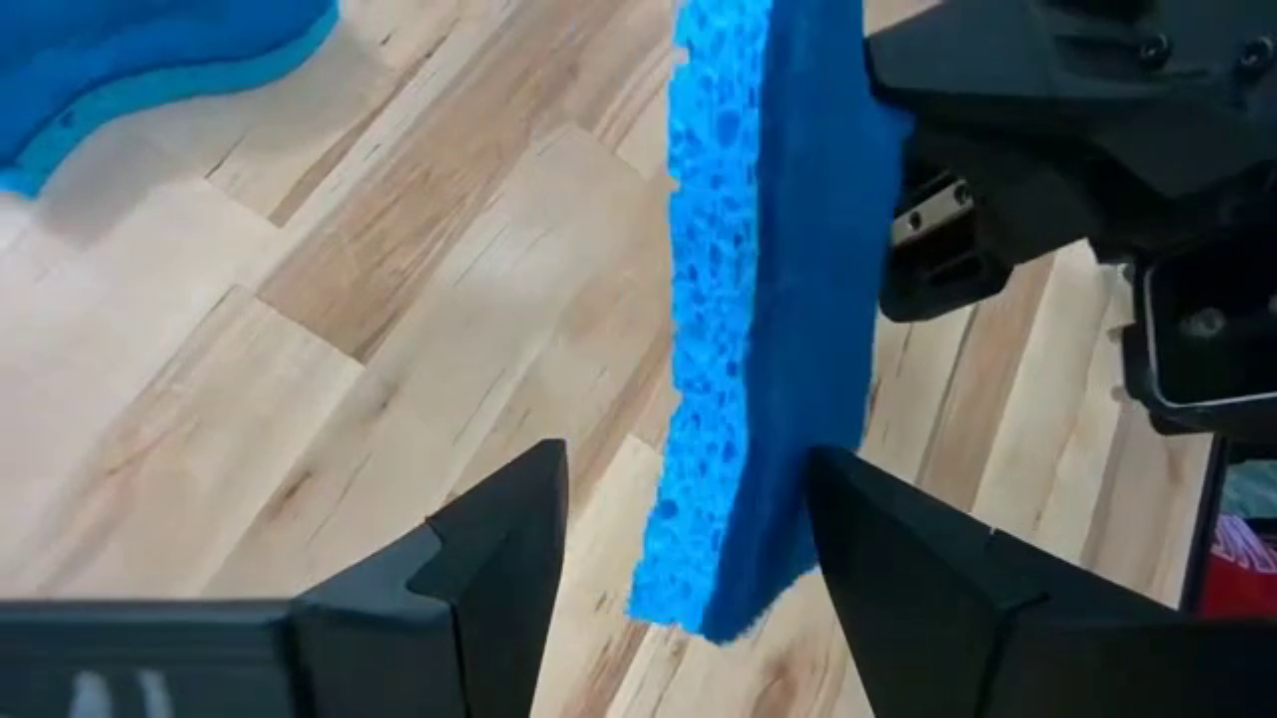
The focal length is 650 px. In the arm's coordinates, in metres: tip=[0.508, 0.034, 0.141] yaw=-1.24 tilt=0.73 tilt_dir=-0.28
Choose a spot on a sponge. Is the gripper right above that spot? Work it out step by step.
Sponge: at (769, 300)
Where the gripper would land: (702, 477)
Gap right in the picture ≈ -0.001 m
Gap up in the picture ≈ 0.025 m
Picture right, in the arm's axes = (cos(yaw), sin(yaw)) = (cos(-1.24), sin(-1.24)) = (0.325, -0.946)
Picture up, in the arm's axes = (-sin(yaw), cos(yaw)) = (0.946, 0.325)
Move = gap right × picture right + gap up × picture up = -0.001 × (0.325, -0.946) + 0.025 × (0.946, 0.325) = (0.023, 0.009) m
New position = tip + move = (0.508, 0.034) + (0.023, 0.009) = (0.531, 0.043) m
Length of the move = √(0.023² + 0.009²) = 0.025 m
Lined up (within 0.02 m)? 0.025 ≥ 0.02, so no
